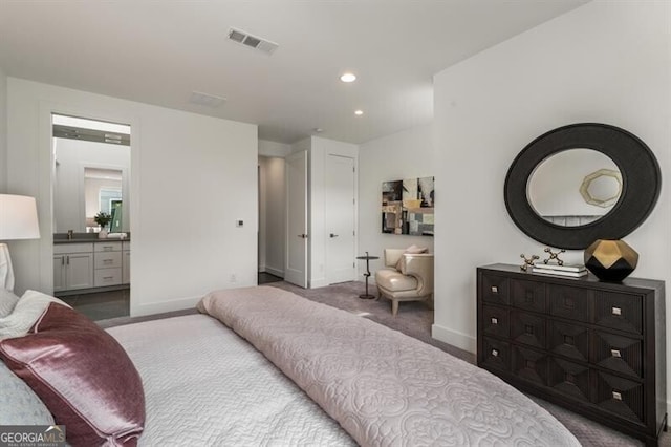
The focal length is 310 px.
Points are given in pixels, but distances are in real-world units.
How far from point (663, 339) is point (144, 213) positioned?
4724 millimetres

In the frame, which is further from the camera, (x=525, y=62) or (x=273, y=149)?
(x=273, y=149)

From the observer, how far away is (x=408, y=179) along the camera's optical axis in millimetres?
4906

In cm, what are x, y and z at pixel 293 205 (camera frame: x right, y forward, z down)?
(-78, 566, -34)

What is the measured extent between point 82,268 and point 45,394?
5.34m

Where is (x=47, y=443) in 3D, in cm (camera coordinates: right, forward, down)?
(-64, 68, 49)

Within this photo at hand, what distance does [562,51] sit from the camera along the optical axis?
2.18 metres

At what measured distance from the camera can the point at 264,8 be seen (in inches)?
82.2

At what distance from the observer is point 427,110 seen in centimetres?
407

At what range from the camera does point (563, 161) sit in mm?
2178

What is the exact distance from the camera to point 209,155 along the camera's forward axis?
4.23 metres

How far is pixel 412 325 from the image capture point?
136 inches

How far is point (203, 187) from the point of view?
4.19 meters

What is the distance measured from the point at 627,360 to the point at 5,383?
98.1 inches

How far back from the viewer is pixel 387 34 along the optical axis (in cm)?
237

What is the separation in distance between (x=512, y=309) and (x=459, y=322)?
2.64 ft

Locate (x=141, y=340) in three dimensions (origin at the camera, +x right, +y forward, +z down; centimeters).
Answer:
(-94, 149, 57)

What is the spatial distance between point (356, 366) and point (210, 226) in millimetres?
3681

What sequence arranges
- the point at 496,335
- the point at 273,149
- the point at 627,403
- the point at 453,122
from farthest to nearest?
the point at 273,149 > the point at 453,122 > the point at 496,335 > the point at 627,403

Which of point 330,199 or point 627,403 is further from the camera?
point 330,199

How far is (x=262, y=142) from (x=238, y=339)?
4562 mm

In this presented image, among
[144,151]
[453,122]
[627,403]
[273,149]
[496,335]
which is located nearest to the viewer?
[627,403]
